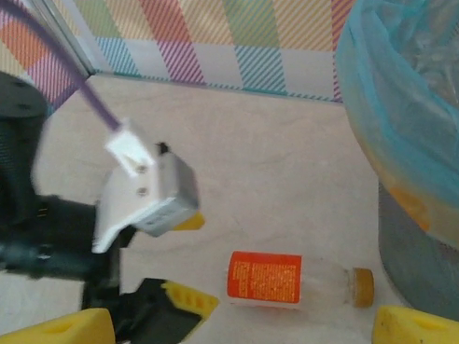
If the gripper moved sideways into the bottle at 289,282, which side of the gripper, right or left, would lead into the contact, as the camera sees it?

right

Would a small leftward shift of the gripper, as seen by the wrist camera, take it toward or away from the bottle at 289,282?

away from

